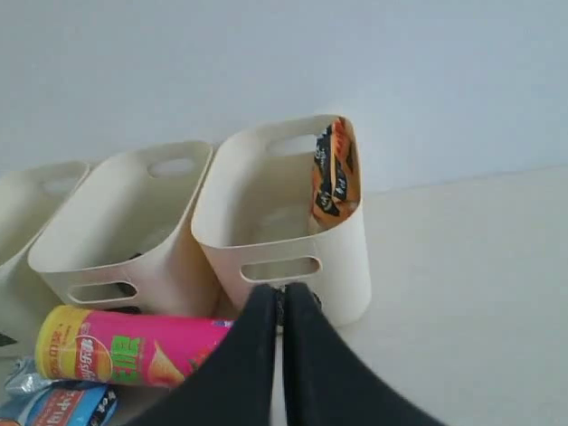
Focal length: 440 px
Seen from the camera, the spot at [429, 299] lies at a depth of four hundred ninety millimetres.
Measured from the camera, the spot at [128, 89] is five hundred eighty-three millimetres away.
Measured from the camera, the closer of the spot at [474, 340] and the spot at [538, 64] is the spot at [474, 340].
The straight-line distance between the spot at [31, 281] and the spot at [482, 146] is five hundred seventy-nine millimetres.
